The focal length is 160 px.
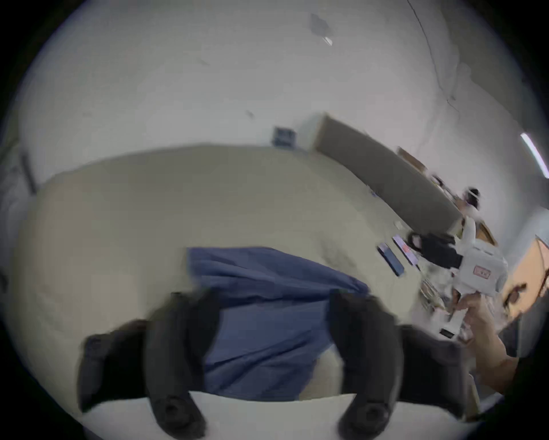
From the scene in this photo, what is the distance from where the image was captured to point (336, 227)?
56.7 centimetres

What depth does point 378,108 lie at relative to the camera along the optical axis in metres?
1.359

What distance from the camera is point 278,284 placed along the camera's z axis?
327mm

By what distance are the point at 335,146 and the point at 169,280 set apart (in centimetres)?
123.2

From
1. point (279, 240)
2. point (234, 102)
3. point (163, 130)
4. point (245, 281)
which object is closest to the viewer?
point (245, 281)

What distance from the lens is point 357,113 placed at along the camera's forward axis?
1.297 meters

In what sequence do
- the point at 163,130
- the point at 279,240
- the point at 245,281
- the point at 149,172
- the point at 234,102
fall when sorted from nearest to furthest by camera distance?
the point at 245,281 < the point at 279,240 < the point at 149,172 < the point at 163,130 < the point at 234,102

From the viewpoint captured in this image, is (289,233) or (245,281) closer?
(245,281)

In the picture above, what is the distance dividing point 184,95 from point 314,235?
3.061 feet

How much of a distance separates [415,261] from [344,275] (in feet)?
1.728

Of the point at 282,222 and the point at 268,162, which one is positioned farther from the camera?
the point at 268,162

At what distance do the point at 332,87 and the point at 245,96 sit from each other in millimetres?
748

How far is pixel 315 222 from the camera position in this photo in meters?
0.554

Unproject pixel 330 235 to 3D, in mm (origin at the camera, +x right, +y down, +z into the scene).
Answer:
(186, 50, 526)

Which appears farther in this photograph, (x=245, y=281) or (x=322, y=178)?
(x=322, y=178)

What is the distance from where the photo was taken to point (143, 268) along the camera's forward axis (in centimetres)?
27.1

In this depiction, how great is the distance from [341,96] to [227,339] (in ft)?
5.525

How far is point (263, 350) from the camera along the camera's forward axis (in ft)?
0.748

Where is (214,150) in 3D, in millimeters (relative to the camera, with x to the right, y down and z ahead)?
(-333, -388, 802)

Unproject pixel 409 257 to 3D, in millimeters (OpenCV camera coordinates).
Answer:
(622, 169, 569)

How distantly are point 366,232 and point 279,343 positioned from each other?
0.540 metres

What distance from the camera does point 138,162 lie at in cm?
55.5

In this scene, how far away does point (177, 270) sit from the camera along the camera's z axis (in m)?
0.301
